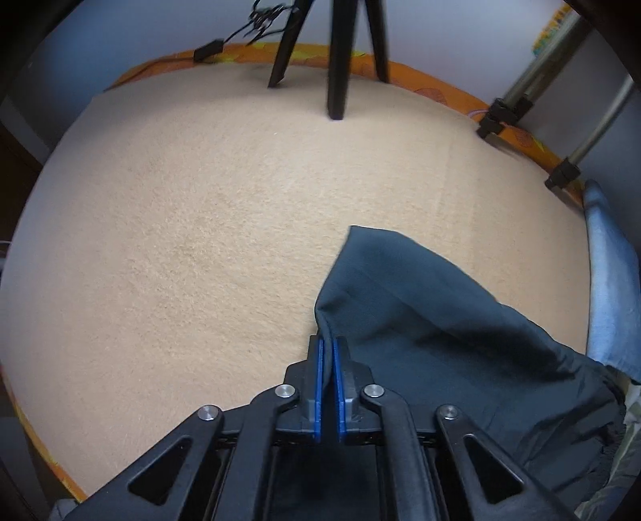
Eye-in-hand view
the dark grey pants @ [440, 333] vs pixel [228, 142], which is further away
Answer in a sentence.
Pixel [228, 142] sits farther back.
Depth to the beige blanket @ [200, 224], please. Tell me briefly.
Maybe 15.1 centimetres.
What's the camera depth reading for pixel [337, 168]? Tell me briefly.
Depth: 17.6 centimetres.
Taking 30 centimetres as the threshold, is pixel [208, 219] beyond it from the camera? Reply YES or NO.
NO
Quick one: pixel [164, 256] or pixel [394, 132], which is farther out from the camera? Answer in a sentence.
The more distant is pixel [394, 132].
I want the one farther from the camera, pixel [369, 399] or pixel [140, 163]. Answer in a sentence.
The farther one is pixel [140, 163].
